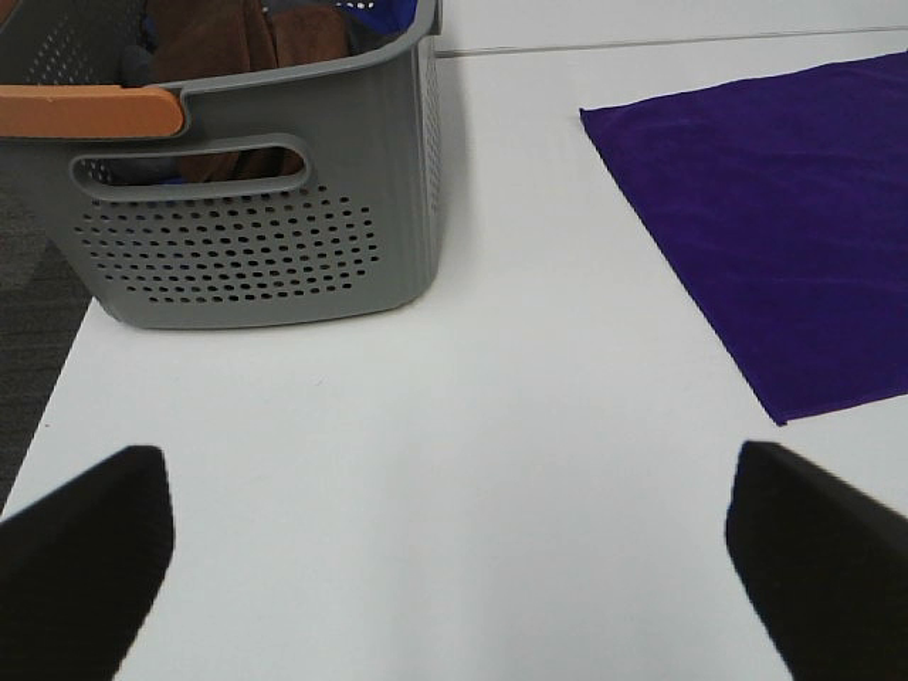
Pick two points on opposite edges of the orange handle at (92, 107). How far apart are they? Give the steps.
Physical size: about 2.4 cm
Opposite edges: (92, 85), (92, 139)
Apparent size = 139 - 85 = 54 px
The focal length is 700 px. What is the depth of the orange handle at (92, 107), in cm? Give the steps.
Distance = focal length * physical size / apparent size = 700 * 2.4 / 54 = 31.1 cm
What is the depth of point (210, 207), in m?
0.368
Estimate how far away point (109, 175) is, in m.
0.367
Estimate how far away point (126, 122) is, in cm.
31.5
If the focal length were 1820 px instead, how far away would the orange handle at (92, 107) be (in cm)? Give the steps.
Distance = focal length * physical size / apparent size = 1820 * 2.4 / 54 = 80.9 cm
